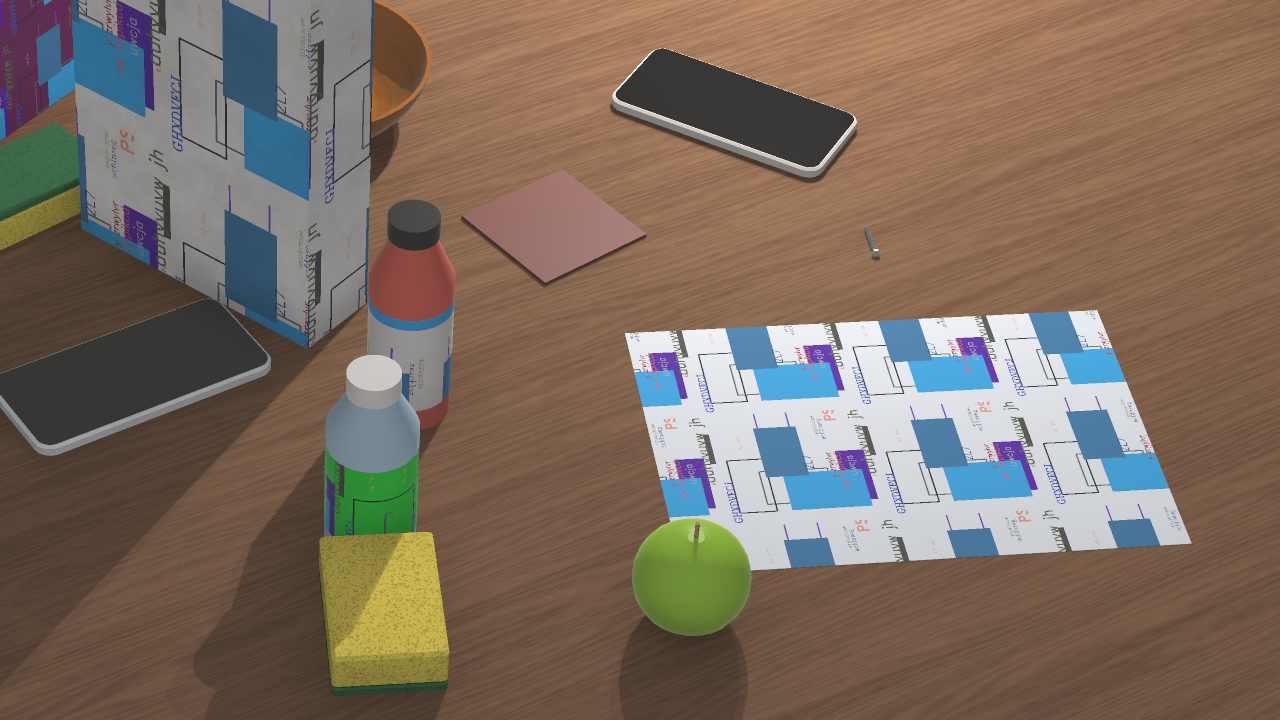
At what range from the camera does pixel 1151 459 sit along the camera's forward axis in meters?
1.999

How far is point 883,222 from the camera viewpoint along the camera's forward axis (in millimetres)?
2155

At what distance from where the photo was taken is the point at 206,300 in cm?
203.6

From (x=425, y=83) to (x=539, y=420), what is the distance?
286mm

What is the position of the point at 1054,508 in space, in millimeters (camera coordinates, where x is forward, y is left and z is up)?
(1960, -240, -86)

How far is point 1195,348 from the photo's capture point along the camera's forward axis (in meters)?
2.081

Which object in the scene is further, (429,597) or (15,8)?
(15,8)

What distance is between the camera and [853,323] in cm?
207.6

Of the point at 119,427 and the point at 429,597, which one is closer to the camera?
the point at 429,597

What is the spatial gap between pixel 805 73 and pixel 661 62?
98 mm

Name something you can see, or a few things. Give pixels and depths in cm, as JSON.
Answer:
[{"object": "bottle", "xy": [371, 453], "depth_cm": 182.7}]

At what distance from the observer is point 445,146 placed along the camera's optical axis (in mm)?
2183

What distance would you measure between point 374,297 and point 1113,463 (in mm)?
445

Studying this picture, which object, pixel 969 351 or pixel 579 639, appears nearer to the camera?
pixel 579 639

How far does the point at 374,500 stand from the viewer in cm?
184.9

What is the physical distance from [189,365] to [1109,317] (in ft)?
1.857

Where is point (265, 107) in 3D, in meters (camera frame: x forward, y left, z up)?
(1.928, 0.213, 0.144)

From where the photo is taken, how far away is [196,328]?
2.016m
